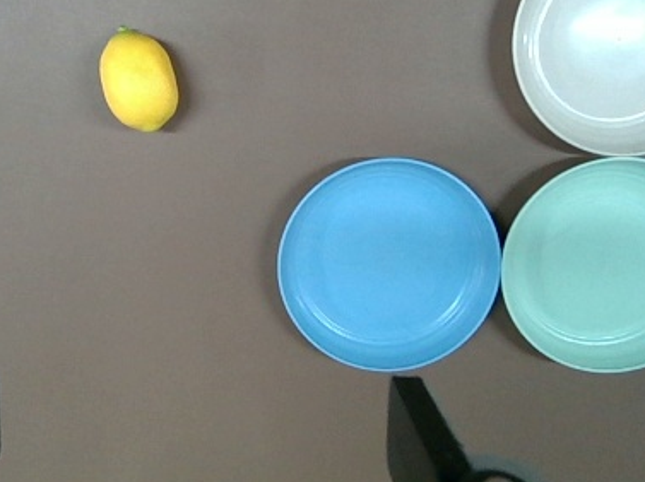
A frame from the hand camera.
> With only a small cloth at hand, which would be harder to cover completely, the mint green plate at (616, 262) or the lemon?
The mint green plate
> If the lemon were pushed directly toward the centre of the photo, which way would it move in the image, left or right?
Right
> If the lemon rested centered on top of the mint green plate at (616, 262), would it hide the mint green plate at (616, 262) from a camera looking straight down?
No
> Gust hitting the lemon on its centre-facing side: would it move right or left in the photo?
Left
